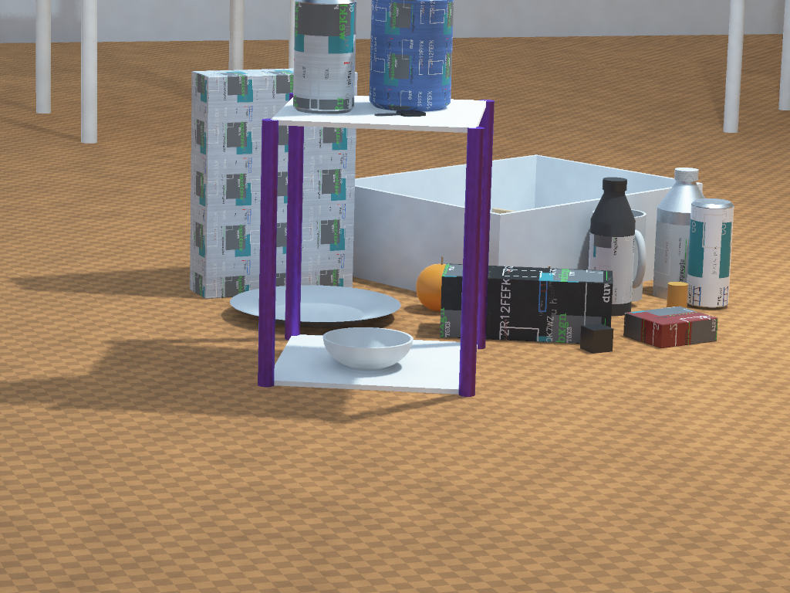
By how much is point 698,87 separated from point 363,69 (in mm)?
748

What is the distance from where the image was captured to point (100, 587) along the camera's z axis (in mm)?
1924

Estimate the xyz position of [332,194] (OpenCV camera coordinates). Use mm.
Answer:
(-79, -129, 3036)

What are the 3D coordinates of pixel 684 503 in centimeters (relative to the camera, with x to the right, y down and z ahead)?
(26.4, 18.9, 219.4)

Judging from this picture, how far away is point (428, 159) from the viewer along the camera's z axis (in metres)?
4.139

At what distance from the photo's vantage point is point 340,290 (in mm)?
2993

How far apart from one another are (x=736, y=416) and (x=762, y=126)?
2.233 meters

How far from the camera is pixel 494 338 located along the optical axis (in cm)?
281.6

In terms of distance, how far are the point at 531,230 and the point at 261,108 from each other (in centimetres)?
36.9

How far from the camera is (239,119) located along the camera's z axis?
9.715 ft

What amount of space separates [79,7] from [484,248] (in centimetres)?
319.4

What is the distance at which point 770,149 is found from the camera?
4.364 m

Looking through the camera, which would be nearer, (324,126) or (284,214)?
(324,126)

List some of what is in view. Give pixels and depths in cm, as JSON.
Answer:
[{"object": "bowl", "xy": [367, 347], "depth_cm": 268.9}, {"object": "can", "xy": [324, 55], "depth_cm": 255.5}]

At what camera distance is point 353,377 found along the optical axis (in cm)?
260.0

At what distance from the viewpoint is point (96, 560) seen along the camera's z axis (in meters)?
1.992

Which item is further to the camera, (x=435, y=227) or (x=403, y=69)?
(x=435, y=227)
